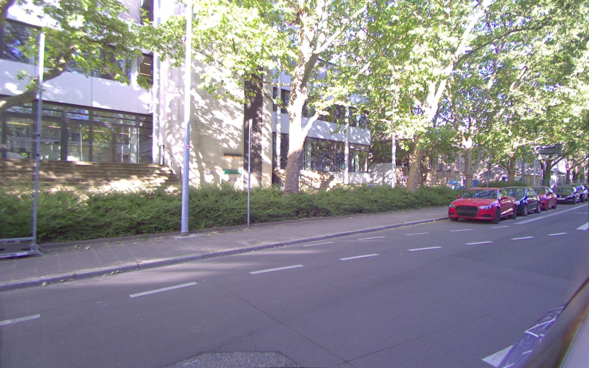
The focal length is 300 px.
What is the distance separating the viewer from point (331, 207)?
39.4 ft

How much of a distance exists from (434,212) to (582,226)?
5.27 m

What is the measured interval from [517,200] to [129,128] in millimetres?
22166

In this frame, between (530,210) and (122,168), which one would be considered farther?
(530,210)

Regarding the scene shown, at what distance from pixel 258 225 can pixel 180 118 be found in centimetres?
966

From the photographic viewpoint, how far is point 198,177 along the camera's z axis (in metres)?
16.7

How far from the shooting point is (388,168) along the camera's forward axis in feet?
142

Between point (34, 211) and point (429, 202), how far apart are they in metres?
16.9

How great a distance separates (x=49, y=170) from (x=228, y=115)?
29.1 feet

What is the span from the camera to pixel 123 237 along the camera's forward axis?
7209 millimetres

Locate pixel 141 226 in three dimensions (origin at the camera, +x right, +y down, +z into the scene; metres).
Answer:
(-3.73, 1.10, 7.61)

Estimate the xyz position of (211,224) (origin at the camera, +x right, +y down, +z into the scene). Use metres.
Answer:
(-2.28, 1.21, 8.75)

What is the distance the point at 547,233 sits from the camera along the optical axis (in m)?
9.23

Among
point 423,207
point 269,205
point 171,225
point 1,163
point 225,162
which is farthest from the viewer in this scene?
point 225,162

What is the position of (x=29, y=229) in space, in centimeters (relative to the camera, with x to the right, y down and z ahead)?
(-531, 96, 619)

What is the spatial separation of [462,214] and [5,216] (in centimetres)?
1417

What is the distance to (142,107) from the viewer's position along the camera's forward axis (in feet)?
63.5

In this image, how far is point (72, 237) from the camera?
22.0ft

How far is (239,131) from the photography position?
18334 mm

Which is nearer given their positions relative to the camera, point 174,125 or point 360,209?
point 360,209

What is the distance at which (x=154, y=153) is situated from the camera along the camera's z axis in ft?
53.1

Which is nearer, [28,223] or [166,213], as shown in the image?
[28,223]

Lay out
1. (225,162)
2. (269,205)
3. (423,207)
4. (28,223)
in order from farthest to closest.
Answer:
(225,162)
(423,207)
(269,205)
(28,223)
